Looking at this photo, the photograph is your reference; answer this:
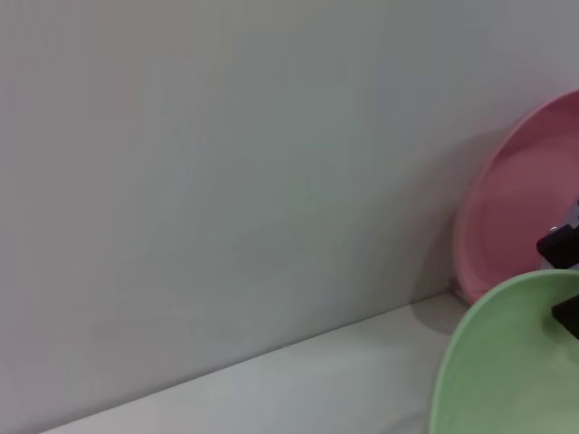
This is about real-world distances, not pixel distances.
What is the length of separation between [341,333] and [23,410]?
0.25 m

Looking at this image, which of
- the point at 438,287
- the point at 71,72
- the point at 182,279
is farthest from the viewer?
the point at 438,287

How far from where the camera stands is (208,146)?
1.157ft

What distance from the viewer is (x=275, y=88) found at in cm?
35.2

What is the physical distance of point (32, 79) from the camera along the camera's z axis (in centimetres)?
29.3

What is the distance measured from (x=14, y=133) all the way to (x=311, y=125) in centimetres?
18.2

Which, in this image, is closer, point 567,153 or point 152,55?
point 152,55

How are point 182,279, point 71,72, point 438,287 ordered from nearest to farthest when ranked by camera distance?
1. point 71,72
2. point 182,279
3. point 438,287

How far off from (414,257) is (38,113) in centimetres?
32.9

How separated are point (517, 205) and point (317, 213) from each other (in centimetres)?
16.4

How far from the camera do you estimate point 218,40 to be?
0.32 meters

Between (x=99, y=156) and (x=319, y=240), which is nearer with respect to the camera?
(x=99, y=156)

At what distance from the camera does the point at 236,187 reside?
37.6cm

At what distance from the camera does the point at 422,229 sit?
480 millimetres

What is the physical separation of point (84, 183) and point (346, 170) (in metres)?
0.18

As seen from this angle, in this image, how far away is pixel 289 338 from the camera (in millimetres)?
474

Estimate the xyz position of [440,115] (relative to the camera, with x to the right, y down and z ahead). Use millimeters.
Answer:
(119, -80, 422)

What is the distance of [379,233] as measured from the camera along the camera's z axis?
45.9 centimetres

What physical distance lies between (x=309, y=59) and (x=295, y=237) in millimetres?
135

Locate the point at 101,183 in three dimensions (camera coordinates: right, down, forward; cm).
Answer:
(-11.0, -2.2, 33.5)

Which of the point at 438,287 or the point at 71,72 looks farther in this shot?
the point at 438,287

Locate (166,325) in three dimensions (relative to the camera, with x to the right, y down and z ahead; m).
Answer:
(-0.087, 0.078, 0.408)

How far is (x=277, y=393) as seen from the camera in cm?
42.6
